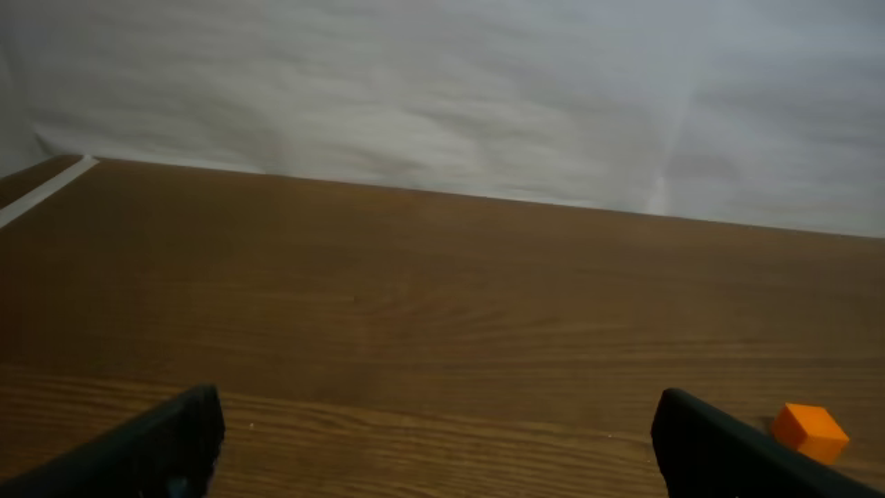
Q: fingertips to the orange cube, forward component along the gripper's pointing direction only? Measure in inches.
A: Around 5.9 inches to go.
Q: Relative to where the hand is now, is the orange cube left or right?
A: It's right for the orange cube.
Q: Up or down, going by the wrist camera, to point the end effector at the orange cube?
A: It has to go down to point at the orange cube.
